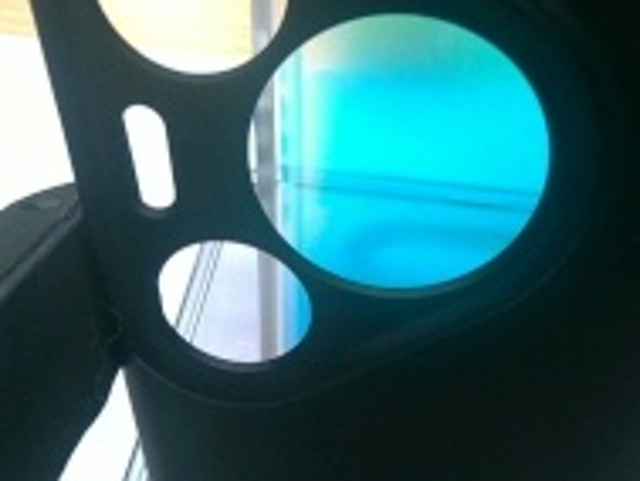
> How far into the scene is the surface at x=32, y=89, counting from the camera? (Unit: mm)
264 mm
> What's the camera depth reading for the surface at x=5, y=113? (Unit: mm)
261 mm
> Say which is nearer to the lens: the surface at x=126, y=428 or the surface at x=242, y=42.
The surface at x=126, y=428
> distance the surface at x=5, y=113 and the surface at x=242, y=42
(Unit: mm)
91 mm
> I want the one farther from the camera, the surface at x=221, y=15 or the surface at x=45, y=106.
The surface at x=221, y=15
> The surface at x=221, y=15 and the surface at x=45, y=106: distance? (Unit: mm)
82 mm
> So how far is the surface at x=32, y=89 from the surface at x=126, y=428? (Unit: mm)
132 mm
